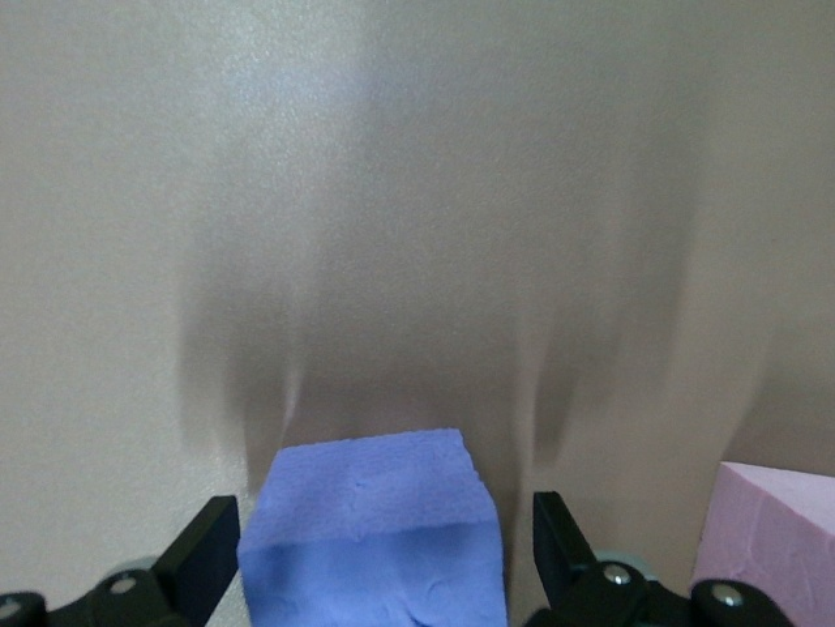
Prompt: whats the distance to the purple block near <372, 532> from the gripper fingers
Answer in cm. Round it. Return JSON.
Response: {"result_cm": 6}

